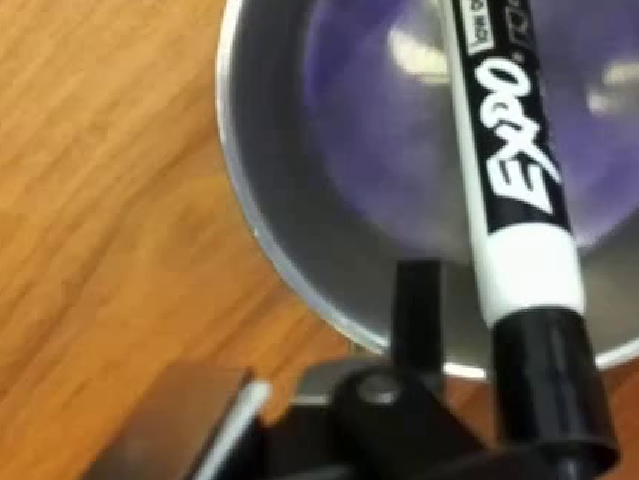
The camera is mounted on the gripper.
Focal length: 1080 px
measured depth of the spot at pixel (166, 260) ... 9.7 in
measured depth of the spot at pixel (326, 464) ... 4.6 in
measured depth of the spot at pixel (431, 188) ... 8.8 in
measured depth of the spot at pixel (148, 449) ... 4.4 in
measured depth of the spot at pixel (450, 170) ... 8.9 in
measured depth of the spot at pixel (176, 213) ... 9.6 in
